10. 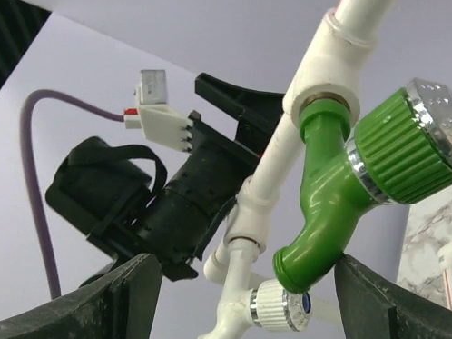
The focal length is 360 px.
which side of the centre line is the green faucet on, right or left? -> Right.
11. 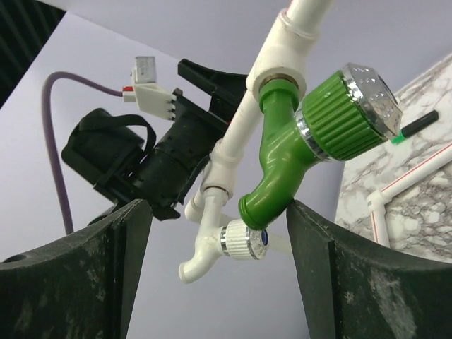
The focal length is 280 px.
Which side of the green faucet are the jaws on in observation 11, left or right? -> Left.
